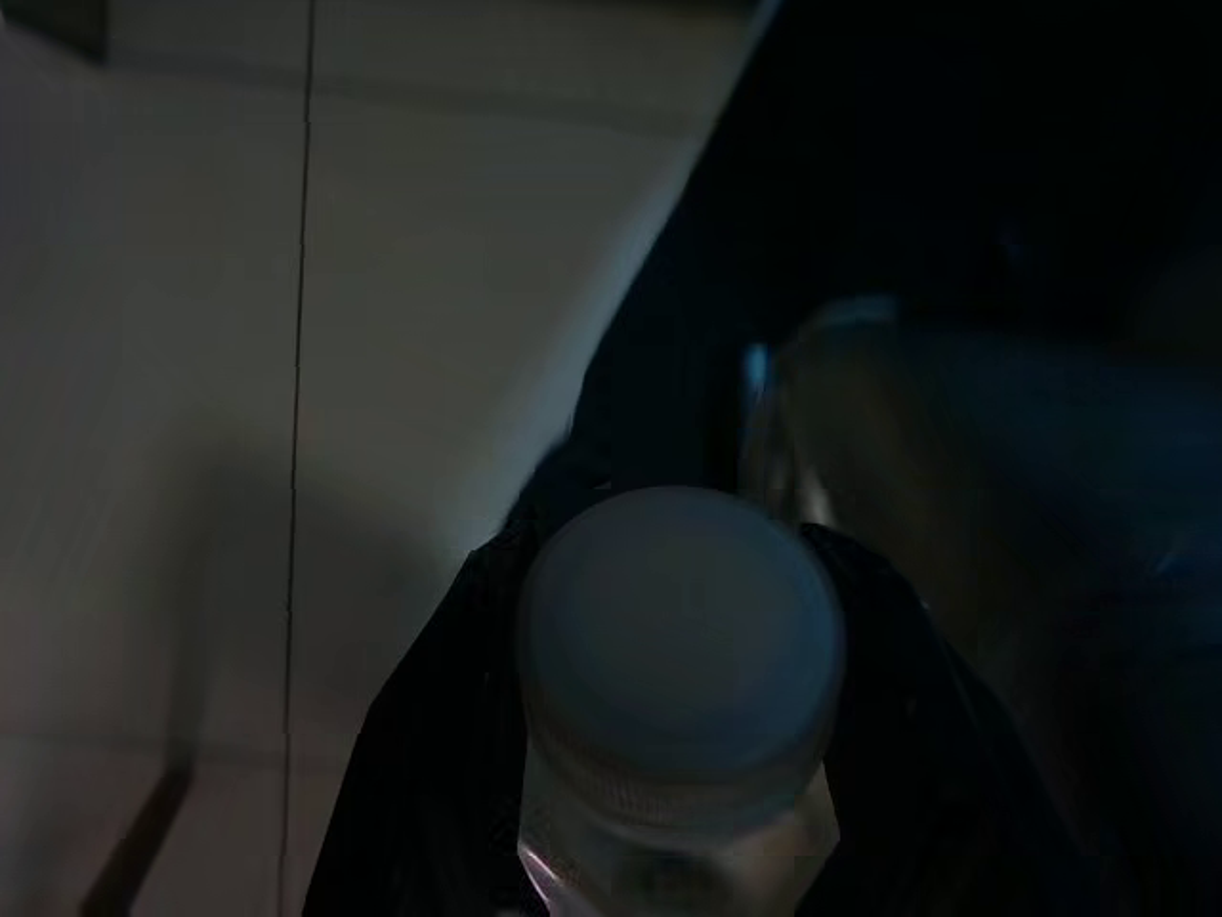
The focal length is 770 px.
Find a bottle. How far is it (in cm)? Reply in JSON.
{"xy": [680, 631], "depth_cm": 8.0}
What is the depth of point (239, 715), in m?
0.77
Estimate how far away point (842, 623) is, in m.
0.08
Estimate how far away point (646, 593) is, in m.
0.08
